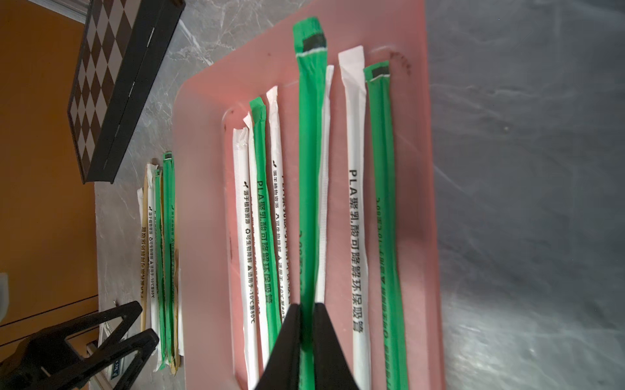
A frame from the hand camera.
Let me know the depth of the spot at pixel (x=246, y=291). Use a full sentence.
Relative to the camera, the spot at pixel (x=246, y=291) sits at a depth of 0.187 m.
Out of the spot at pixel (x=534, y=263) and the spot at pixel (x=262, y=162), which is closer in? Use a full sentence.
Between the spot at pixel (x=534, y=263) and the spot at pixel (x=262, y=162), the lens is nearest to the spot at pixel (x=534, y=263).
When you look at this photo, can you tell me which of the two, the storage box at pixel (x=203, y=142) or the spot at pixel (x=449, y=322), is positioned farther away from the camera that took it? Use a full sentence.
Depth comparison of the storage box at pixel (x=203, y=142) and the spot at pixel (x=449, y=322): the farther is the storage box at pixel (x=203, y=142).
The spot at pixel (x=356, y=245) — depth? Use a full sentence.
From where the picture was taken, the spot at pixel (x=356, y=245) is about 0.132 m away.
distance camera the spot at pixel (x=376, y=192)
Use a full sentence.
From the lens, the spot at pixel (x=376, y=192) is about 0.128 m away.
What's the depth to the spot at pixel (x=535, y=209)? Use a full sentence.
The picture puts the spot at pixel (x=535, y=209) at a depth of 0.094 m.
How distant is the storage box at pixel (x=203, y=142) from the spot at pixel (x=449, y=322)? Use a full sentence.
From the spot at pixel (x=449, y=322) to the storage box at pixel (x=203, y=142) it is 0.214 m.
